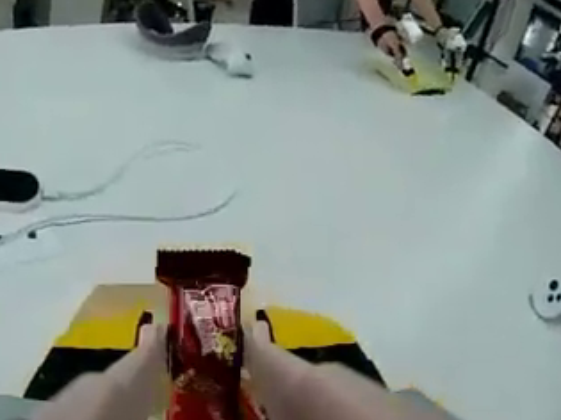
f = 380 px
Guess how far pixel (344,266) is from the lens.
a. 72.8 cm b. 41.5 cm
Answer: b.
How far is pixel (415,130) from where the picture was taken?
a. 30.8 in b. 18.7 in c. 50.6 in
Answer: a.
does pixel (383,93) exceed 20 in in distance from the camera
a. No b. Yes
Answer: b.
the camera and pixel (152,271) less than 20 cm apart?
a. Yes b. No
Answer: b.
